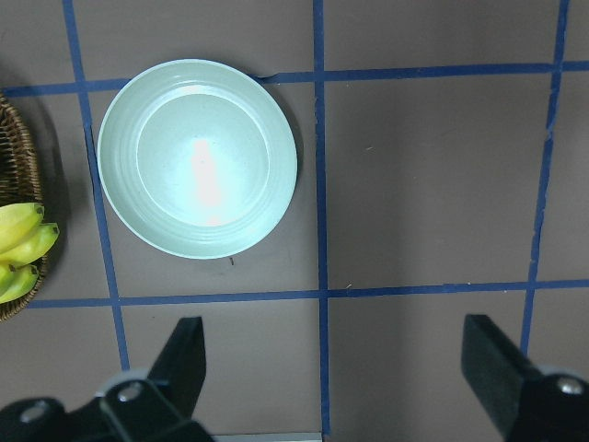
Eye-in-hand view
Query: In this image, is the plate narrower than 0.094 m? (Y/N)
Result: N
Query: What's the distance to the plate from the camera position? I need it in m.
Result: 0.44 m
